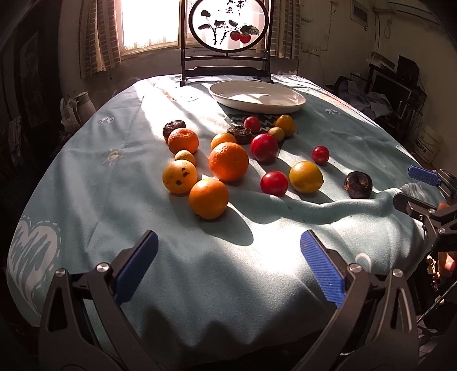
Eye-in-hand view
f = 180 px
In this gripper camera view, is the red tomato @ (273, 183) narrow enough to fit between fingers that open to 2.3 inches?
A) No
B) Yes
B
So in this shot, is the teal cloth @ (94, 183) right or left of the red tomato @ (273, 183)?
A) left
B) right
A
